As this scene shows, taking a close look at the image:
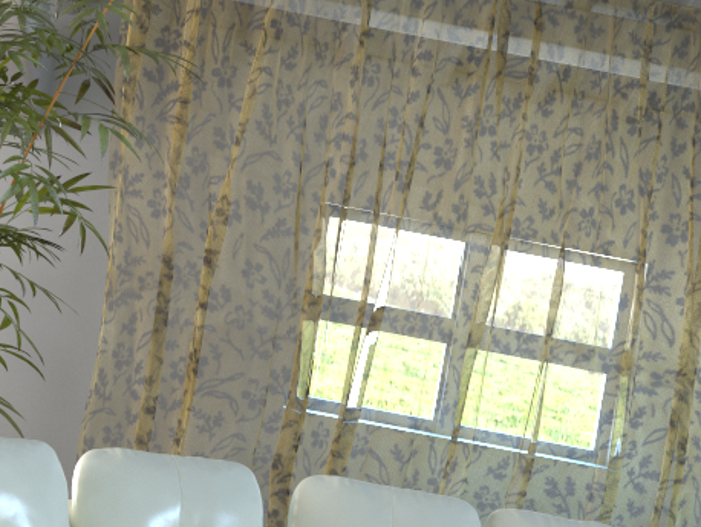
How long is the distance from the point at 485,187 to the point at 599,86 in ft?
3.94

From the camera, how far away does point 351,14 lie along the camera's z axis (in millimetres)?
11186

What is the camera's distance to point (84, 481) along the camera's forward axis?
3.16 m

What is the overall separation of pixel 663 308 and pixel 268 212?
10.6 feet

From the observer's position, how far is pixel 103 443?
437 inches

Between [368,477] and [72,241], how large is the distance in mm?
5126

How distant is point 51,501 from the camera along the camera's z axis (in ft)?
9.93

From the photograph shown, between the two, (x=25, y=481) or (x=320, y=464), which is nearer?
(x=25, y=481)

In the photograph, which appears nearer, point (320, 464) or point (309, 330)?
point (320, 464)

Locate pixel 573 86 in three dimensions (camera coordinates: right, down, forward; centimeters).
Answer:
(166, -132, 1022)

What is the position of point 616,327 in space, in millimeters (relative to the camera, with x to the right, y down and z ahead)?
(2054, 484, 10796)

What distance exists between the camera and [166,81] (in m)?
11.7

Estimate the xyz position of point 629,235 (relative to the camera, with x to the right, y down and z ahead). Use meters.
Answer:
(2.19, -0.23, 10.88)

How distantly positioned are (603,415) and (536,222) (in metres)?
1.75

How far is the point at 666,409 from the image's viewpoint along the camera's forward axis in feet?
34.6

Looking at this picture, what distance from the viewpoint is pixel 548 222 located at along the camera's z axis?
1071cm

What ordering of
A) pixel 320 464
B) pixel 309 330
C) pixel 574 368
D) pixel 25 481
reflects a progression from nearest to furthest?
pixel 25 481 < pixel 320 464 < pixel 574 368 < pixel 309 330

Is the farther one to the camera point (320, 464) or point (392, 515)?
point (320, 464)

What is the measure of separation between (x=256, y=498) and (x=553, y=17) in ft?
26.4

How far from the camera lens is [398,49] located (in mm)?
11375

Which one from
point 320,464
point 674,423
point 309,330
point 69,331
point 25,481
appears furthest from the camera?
point 309,330

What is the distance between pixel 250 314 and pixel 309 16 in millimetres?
2599

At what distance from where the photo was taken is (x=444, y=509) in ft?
11.1
